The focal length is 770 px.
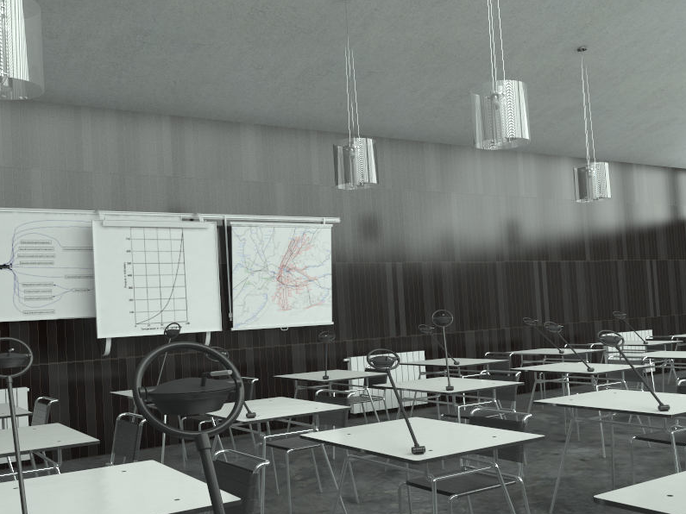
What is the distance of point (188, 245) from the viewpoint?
743 cm

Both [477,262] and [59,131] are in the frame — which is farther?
[477,262]

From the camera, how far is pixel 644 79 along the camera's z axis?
9085 millimetres

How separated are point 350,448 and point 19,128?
5147mm

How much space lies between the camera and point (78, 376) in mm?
6990

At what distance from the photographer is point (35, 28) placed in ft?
11.0

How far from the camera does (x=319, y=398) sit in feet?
16.7

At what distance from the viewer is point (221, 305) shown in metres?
7.79

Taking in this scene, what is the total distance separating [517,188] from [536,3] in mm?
3428

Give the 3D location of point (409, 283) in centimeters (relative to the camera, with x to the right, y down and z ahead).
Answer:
(79, 31, 910)

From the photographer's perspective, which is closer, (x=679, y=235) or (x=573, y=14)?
(x=573, y=14)

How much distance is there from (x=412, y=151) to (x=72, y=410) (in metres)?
4.87

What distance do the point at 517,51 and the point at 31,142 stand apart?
15.8 ft

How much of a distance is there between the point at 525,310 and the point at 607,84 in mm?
3032

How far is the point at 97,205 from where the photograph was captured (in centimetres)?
724

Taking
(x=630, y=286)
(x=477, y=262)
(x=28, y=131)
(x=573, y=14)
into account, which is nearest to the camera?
(x=28, y=131)

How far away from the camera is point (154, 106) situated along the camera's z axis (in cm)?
754

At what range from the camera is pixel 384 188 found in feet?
29.7

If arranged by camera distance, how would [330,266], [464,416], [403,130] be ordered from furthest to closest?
[403,130] → [330,266] → [464,416]

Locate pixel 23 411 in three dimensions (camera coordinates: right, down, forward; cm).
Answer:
(-214, 104, 516)

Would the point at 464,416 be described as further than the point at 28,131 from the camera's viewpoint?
No

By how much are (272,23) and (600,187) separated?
3.65 m

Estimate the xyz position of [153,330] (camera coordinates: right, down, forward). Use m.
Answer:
(-1.77, 0.69, 7.16)
